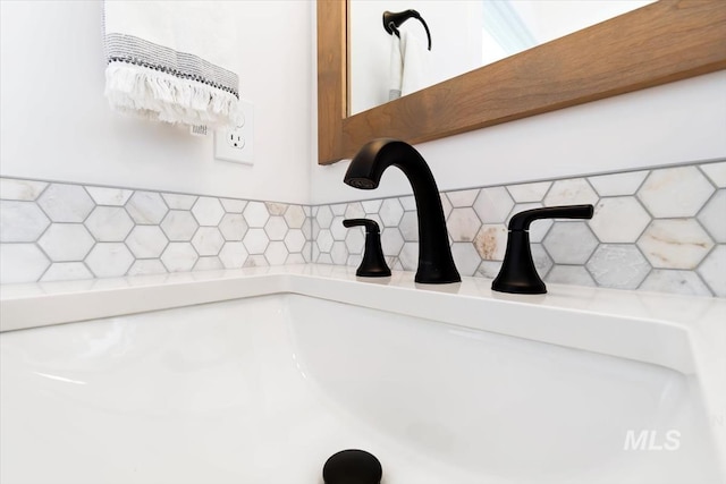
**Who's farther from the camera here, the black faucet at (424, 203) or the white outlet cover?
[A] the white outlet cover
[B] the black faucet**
[A] the white outlet cover

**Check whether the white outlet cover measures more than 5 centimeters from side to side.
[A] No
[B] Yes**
[B] Yes

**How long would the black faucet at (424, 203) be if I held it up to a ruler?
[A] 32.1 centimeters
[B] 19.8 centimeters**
[B] 19.8 centimeters

